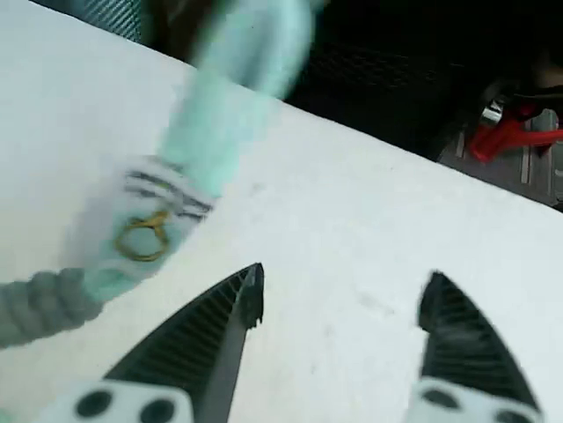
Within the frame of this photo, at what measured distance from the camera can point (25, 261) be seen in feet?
0.964

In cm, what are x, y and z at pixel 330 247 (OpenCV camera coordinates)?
(3.4, 3.1, 34.4)

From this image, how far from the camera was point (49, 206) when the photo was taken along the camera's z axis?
0.315 meters

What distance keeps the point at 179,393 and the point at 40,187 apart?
1.014 feet

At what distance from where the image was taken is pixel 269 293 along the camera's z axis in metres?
0.316

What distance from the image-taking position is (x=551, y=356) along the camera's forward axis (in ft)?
1.103

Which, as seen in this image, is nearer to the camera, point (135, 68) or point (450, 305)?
point (450, 305)

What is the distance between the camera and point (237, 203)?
346mm

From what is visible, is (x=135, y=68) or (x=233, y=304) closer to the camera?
(x=233, y=304)

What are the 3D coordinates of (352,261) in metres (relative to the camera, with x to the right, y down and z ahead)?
(0.053, 0.043, 0.342)

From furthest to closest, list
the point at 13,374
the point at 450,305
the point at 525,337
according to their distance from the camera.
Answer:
the point at 525,337, the point at 13,374, the point at 450,305

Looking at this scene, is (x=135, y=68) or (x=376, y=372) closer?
(x=376, y=372)

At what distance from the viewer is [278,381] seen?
28.9 centimetres

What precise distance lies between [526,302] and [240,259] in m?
0.257

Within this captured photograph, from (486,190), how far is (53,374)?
0.406 m

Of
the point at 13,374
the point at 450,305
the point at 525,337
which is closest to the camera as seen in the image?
the point at 450,305

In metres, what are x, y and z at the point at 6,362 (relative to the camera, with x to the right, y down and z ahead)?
(-0.189, 0.100, 0.262)

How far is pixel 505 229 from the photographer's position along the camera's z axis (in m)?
0.387

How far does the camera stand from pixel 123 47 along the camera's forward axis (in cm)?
40.2

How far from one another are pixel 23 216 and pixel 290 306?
219mm

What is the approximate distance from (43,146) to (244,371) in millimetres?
250

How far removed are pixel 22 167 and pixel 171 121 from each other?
127 millimetres

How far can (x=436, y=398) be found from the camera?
0.239ft
